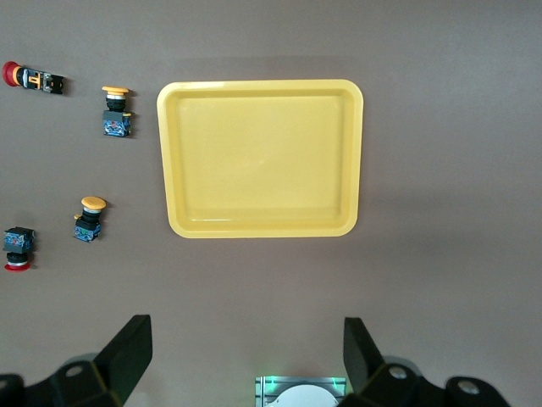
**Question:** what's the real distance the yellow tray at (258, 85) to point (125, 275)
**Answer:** Around 443 millimetres, point to point.

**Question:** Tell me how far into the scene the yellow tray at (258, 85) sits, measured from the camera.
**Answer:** Around 530 millimetres.

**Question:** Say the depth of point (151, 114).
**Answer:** About 561 millimetres from the camera.

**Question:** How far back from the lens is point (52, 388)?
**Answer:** It's roughly 99 millimetres from the lens.

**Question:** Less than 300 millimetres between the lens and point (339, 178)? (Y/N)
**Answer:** N

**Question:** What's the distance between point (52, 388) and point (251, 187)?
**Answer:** Just about 504 millimetres.

